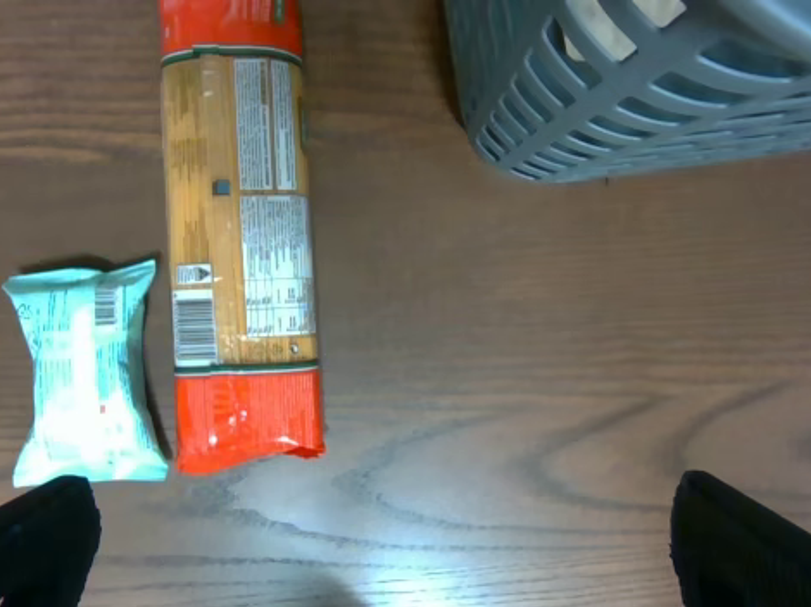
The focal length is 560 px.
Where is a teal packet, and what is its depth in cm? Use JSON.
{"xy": [78, 304], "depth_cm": 31.1}
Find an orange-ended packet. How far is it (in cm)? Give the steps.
Location: (232, 49)
Edges: (169, 237), (309, 232)
Span in pixels = √((309 - 169)² + (237 - 232)²) = 140 px
True span ≈ 8.0 cm
Depth = focal length · true span / span in pixels = 560 · 8.0 / 140 = 32.0 cm
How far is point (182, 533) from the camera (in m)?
0.347
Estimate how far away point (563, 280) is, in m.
0.362
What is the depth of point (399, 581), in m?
0.355
